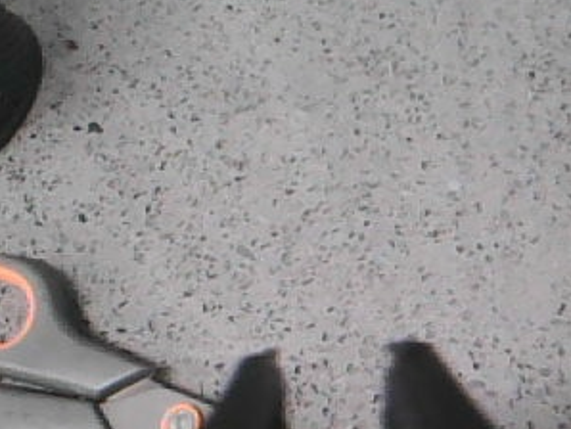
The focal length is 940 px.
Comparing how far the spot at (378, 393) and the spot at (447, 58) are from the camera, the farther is the spot at (447, 58).
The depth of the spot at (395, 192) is 264 millimetres.
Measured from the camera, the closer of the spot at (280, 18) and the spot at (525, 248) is the spot at (525, 248).
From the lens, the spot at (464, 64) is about 278 millimetres away.
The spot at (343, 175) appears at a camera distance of 272 millimetres.
